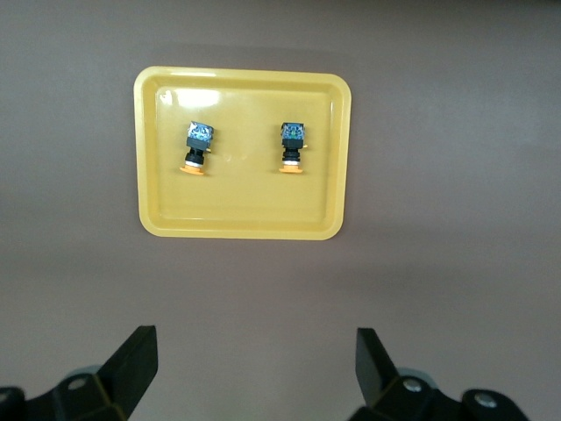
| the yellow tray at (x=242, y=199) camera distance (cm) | 58.2 |
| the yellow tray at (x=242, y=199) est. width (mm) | 333 |
